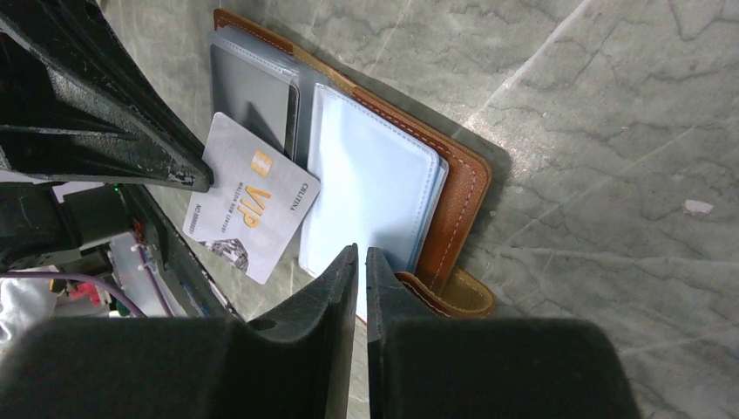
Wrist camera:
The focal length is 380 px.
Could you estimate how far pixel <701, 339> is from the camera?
9 cm
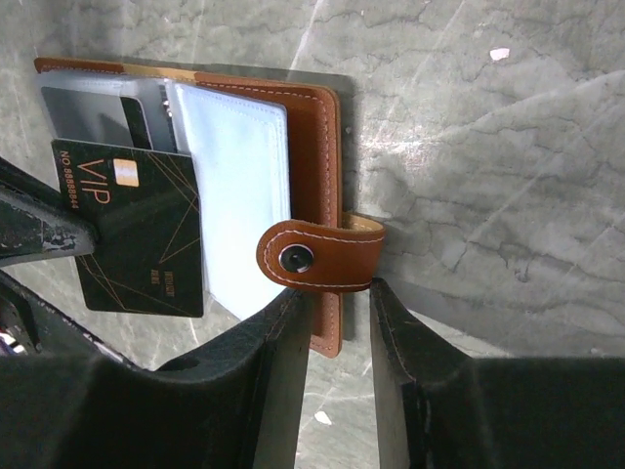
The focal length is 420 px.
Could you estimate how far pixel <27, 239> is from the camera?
18 cm
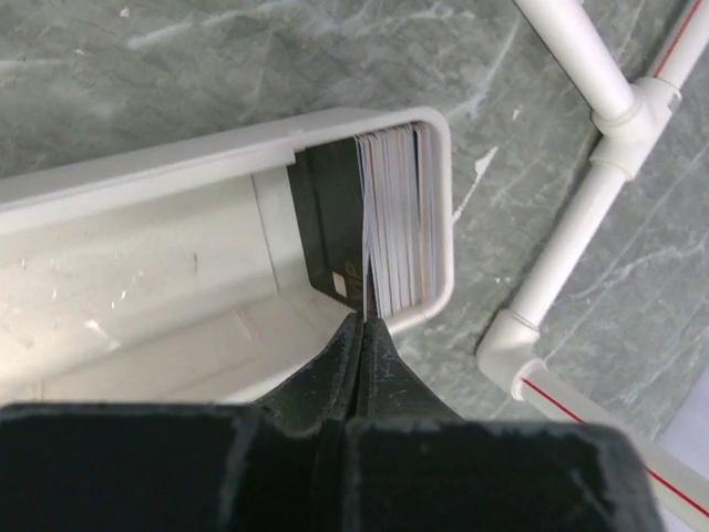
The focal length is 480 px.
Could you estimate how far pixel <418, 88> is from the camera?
25 cm
